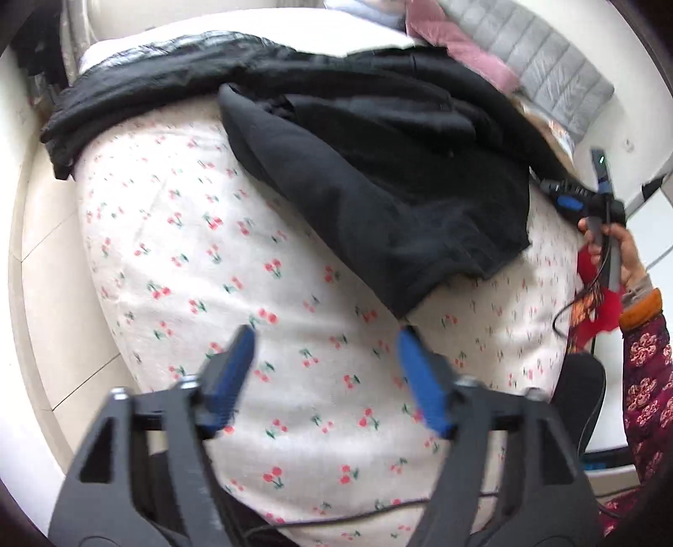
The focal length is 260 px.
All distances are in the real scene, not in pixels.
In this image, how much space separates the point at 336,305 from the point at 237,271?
79mm

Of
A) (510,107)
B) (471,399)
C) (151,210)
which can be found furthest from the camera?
(510,107)

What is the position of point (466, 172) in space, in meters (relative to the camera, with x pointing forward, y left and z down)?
(0.295, -0.186, -0.133)

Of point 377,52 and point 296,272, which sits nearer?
point 296,272

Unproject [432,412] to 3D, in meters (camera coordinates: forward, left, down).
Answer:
(0.073, -0.035, 0.047)

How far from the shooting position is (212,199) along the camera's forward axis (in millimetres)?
209

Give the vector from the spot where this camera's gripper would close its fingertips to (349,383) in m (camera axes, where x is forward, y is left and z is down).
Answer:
(0.038, -0.015, 0.043)

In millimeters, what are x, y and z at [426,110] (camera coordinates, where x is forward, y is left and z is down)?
(281, -132, -217)

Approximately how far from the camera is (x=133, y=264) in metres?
0.17

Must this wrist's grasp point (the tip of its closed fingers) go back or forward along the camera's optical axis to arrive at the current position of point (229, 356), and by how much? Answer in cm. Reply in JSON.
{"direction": "back", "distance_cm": 4.1}

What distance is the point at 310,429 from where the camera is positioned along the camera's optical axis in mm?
147

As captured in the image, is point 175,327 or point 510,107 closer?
point 175,327

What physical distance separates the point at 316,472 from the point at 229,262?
163 mm

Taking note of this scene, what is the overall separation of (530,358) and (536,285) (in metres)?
0.12

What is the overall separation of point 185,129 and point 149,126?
5.7 cm

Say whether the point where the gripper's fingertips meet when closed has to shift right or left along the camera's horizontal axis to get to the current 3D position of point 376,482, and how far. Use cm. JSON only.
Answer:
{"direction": "right", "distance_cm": 3.4}

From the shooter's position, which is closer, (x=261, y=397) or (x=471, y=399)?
(x=471, y=399)

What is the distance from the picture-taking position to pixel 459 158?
0.983 feet

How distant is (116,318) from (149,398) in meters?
0.13

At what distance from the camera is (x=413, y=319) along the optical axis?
0.21 m

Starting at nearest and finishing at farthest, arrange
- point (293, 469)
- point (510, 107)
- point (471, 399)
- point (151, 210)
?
point (471, 399) → point (293, 469) → point (151, 210) → point (510, 107)

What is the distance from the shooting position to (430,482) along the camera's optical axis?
13.9 centimetres

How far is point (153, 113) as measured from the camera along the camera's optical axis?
241 millimetres

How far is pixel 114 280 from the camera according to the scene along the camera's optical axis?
0.16 metres

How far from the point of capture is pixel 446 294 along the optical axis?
8.88 inches

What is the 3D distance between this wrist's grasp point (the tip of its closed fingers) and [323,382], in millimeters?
53

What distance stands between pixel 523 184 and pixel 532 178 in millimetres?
95
